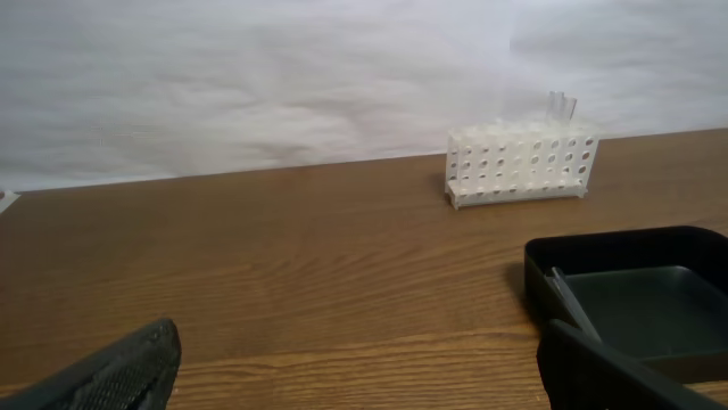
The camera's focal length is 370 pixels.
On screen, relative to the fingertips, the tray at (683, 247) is higher.
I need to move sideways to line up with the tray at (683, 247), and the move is 29.7 cm right.
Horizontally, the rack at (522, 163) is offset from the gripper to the right.
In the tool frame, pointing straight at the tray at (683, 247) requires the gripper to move down.
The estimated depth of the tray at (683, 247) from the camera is 34.8 cm.
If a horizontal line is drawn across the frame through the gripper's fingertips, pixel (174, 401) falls below it.
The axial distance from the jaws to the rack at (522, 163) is 37.8 cm.
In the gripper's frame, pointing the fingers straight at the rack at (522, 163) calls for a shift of 18.5 cm right and 8.4 cm down.
